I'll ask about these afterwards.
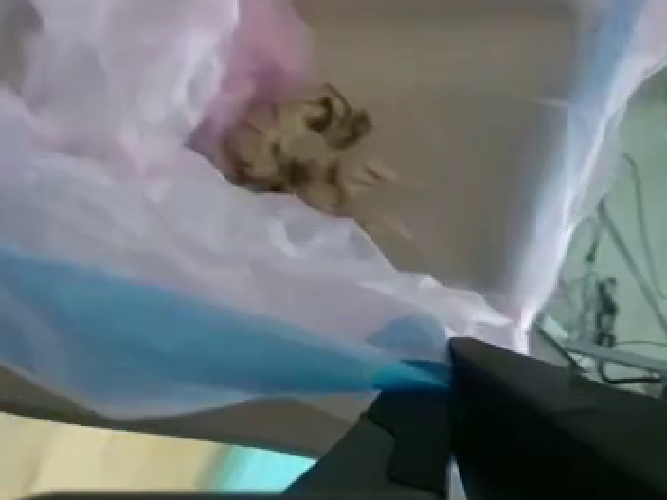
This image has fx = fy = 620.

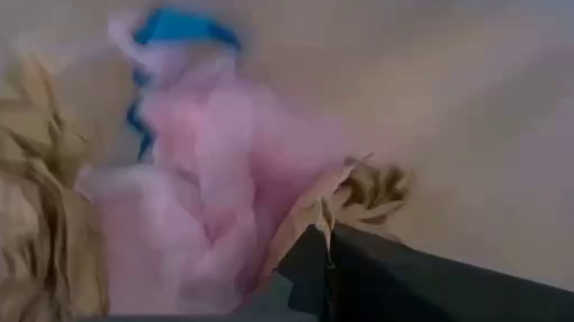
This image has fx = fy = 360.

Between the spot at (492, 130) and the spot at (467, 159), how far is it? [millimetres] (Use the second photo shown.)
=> Around 29 mm
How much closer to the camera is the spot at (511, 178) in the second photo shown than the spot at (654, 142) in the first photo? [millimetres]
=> 3240 mm
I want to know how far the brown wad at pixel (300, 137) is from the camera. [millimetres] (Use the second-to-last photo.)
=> Around 241 mm
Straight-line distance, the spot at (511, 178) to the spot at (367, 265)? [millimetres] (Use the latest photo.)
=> Around 213 mm
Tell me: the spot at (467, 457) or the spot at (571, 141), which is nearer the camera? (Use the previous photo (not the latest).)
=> The spot at (467, 457)
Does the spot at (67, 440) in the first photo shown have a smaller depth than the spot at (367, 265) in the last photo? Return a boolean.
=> False
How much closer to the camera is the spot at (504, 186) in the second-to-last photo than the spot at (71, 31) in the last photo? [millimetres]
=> 47 mm
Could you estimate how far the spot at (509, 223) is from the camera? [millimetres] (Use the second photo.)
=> Around 234 mm
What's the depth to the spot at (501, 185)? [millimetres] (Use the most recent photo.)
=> Around 242 mm
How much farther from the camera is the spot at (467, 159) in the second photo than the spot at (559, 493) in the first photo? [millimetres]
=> 192 mm
